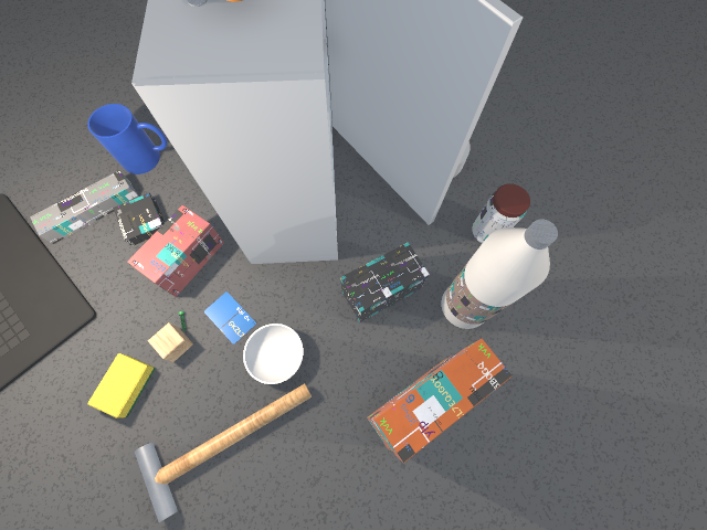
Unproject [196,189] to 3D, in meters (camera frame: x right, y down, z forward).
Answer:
(-0.325, -0.156, 0.798)

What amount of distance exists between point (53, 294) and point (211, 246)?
294 millimetres

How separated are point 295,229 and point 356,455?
377 mm

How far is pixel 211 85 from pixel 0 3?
113.5 cm

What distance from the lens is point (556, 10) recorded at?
1000 millimetres

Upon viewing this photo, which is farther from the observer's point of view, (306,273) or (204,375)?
(306,273)

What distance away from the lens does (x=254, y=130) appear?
398 mm

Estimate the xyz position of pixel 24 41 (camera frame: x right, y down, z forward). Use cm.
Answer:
(-80.3, -54.6, 94.3)

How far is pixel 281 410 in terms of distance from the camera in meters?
0.62

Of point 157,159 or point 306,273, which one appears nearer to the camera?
point 306,273

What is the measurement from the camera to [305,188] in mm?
504

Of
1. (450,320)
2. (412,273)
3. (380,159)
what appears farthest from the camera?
(380,159)

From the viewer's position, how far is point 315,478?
610 mm

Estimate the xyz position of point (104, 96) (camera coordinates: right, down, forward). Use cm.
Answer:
(-57.0, -38.5, 88.4)

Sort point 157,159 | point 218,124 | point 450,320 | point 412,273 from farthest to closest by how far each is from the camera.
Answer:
1. point 157,159
2. point 450,320
3. point 412,273
4. point 218,124

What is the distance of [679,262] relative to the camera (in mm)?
749

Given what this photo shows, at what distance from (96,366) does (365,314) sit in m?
0.47

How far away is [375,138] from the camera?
73.2cm

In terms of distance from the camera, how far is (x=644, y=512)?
597 millimetres

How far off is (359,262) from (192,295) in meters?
0.32

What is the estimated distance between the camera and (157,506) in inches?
22.53

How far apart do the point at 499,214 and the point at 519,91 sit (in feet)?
1.40
